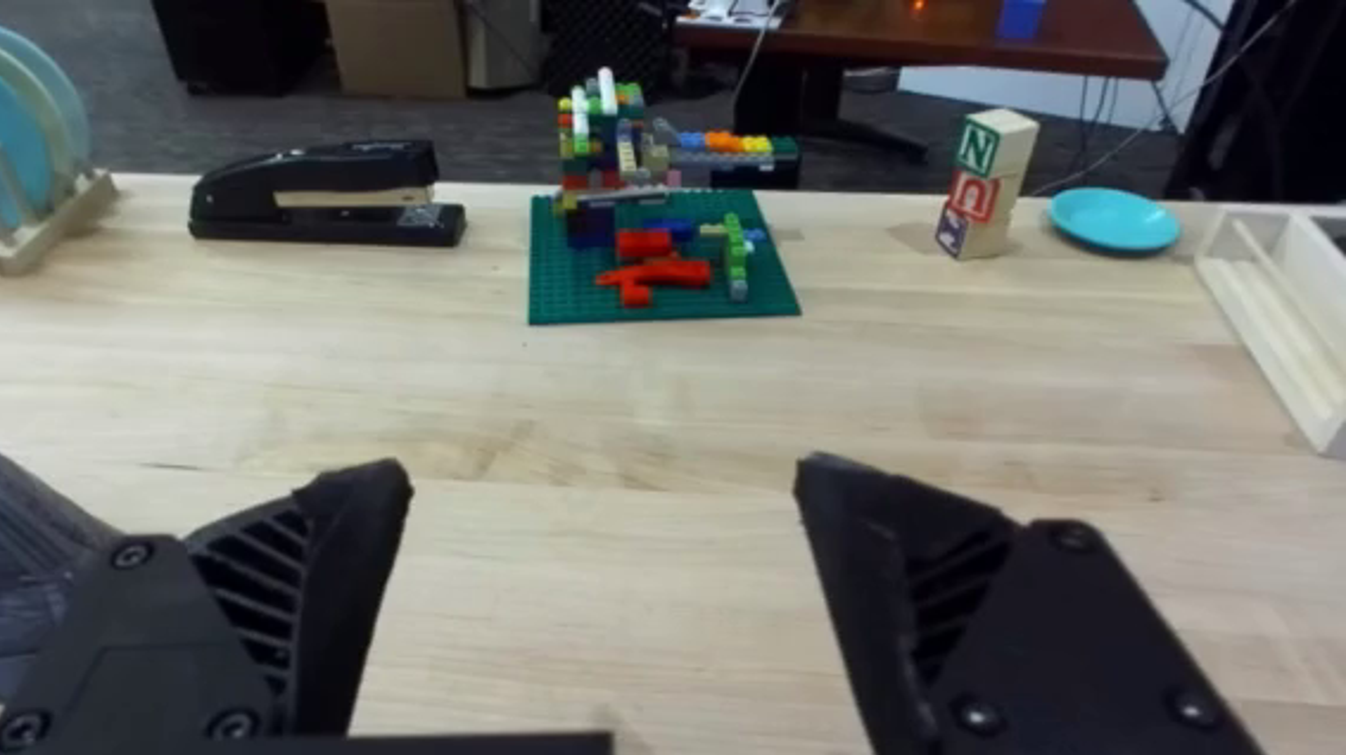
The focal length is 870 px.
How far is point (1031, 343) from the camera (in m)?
0.487
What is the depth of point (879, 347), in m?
0.485
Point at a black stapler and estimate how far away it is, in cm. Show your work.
Position in the image: (326, 193)
Endpoints: (193, 193), (433, 193)
Size in pixels = 433 - 193 = 240 px
Real size: about 16.1 cm
Distance = focal length * real size / size in pixels = 870 * 16.1 / 240 = 58.4 cm
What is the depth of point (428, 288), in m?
0.537
